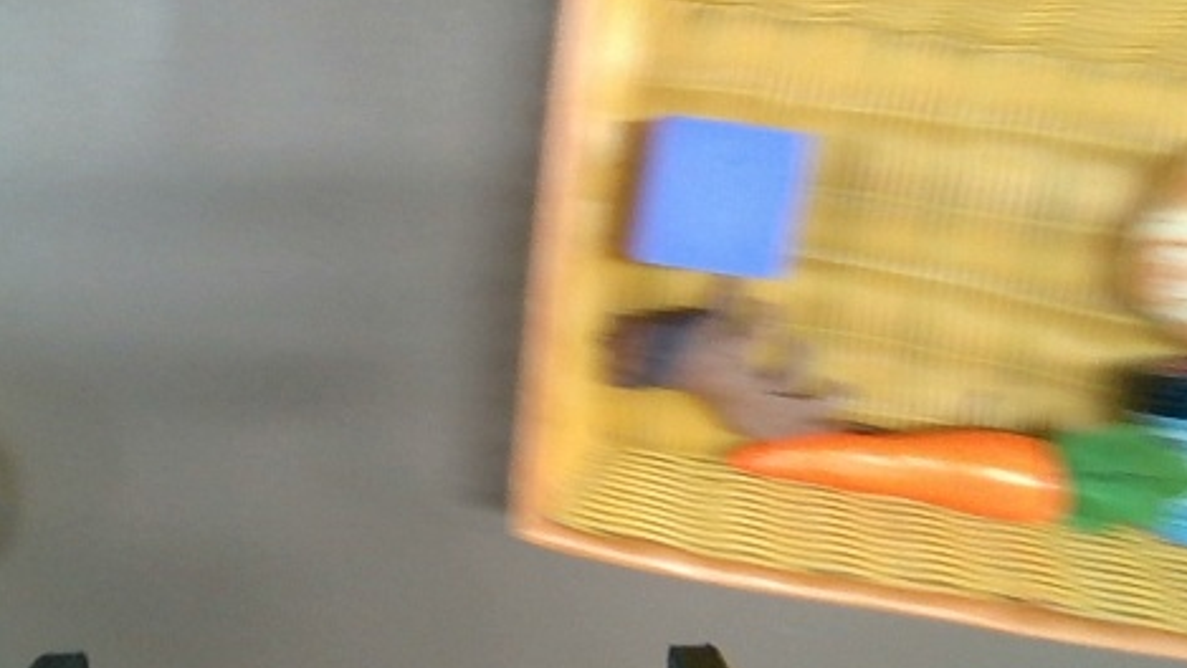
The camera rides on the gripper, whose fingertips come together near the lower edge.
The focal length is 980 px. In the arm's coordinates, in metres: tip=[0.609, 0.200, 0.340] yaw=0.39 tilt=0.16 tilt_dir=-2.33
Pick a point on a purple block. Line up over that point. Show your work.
Purple block: pixel (722, 183)
Where the gripper would land: (517, 308)
Gap right in the picture: about 0.088 m
Gap up in the picture: about 0.065 m
Picture right, in the arm's axes = (cos(yaw), sin(yaw)) = (cos(0.39), sin(0.39)) = (0.925, 0.380)
Picture up, in the arm's axes = (-sin(yaw), cos(yaw)) = (-0.380, 0.925)
Move = gap right * picture right + gap up * picture up = 0.088 * (0.925, 0.380) + 0.065 * (-0.380, 0.925) = (0.057, 0.094) m
Target = tip + move = (0.609, 0.200) + (0.057, 0.094) = (0.666, 0.294) m
Length of the move = sqrt(0.057^2 + 0.094^2) = 0.110 m
Already lined up (within 0.02 m)? 0.110 >= 0.02, so no
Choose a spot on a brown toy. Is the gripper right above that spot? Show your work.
Brown toy: pixel (704, 352)
Where the gripper would land: (517, 308)
Gap right in the picture: about 0.088 m
Gap up in the picture: about -0.014 m
Picture right, in the arm's axes = (cos(yaw), sin(yaw)) = (cos(0.39), sin(0.39)) = (0.925, 0.380)
Picture up, in the arm's axes = (-sin(yaw), cos(yaw)) = (-0.380, 0.925)
Move = gap right * picture right + gap up * picture up = 0.088 * (0.925, 0.380) + (-0.014) * (-0.380, 0.925) = (0.087, 0.020) m
Target = tip + move = (0.609, 0.200) + (0.087, 0.020) = (0.696, 0.220) m
Length of the move = sqrt(0.087^2 + 0.020^2) = 0.089 m
Lined up (within 0.02 m)? 0.089 >= 0.02, so no
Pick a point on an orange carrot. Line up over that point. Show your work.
Orange carrot: pixel (995, 474)
Where the gripper would land: (517, 308)
Gap right in the picture: about 0.220 m
Gap up in the picture: about -0.068 m
Picture right, in the arm's axes = (cos(yaw), sin(yaw)) = (cos(0.39), sin(0.39)) = (0.925, 0.380)
Picture up, in the arm's axes = (-sin(yaw), cos(yaw)) = (-0.380, 0.925)
Move = gap right * picture right + gap up * picture up = 0.220 * (0.925, 0.380) + (-0.068) * (-0.380, 0.925) = (0.229, 0.021) m
Target = tip + move = (0.609, 0.200) + (0.229, 0.021) = (0.838, 0.221) m
Length of the move = sqrt(0.229^2 + 0.021^2) = 0.230 m
Already lined up (within 0.02 m)? 0.230 >= 0.02, so no
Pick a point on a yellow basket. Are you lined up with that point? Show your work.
Yellow basket: pixel (995, 87)
Where the gripper would land: (517, 308)
Gap right in the picture: about 0.216 m
Gap up in the picture: about 0.106 m
Picture right, in the arm's axes = (cos(yaw), sin(yaw)) = (cos(0.39), sin(0.39)) = (0.925, 0.380)
Picture up, in the arm's axes = (-sin(yaw), cos(yaw)) = (-0.380, 0.925)
Move = gap right * picture right + gap up * picture up = 0.216 * (0.925, 0.380) + 0.106 * (-0.380, 0.925) = (0.160, 0.180) m
Target = tip + move = (0.609, 0.200) + (0.160, 0.180) = (0.769, 0.380) m
Length of the move = sqrt(0.160^2 + 0.180^2) = 0.241 m
Lined up (within 0.02 m)? 0.241 >= 0.02, so no
